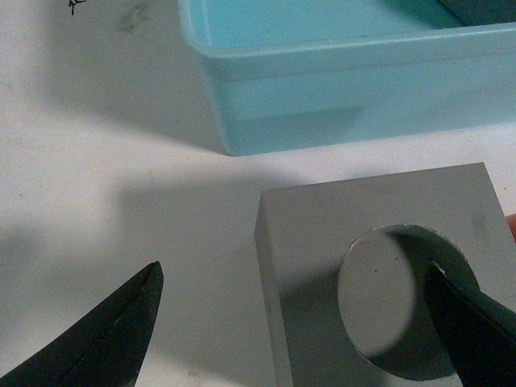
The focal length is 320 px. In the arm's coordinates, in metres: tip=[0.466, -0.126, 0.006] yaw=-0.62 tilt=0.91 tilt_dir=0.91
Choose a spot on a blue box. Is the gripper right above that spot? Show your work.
Blue box: pixel (301, 72)
Spot straight below the gripper: (283, 268)
Gap right in the picture ≈ 0.006 m
Gap up in the picture ≈ 0.069 m
Picture right, in the arm's axes = (cos(yaw), sin(yaw)) = (cos(-0.62), sin(-0.62)) = (0.814, -0.581)
Picture up, in the arm's axes = (-sin(yaw), cos(yaw)) = (0.581, 0.814)
Move = gap right · picture right + gap up · picture up = 0.006 · (0.814, -0.581) + 0.069 · (0.581, 0.814) = (0.045, 0.053) m
New position = tip + move = (0.466, -0.126) + (0.045, 0.053) = (0.511, -0.073) m
Length of the move = √(0.045² + 0.053²) = 0.070 m
Lined up (within 0.02 m)? 0.070 ≥ 0.02, so no
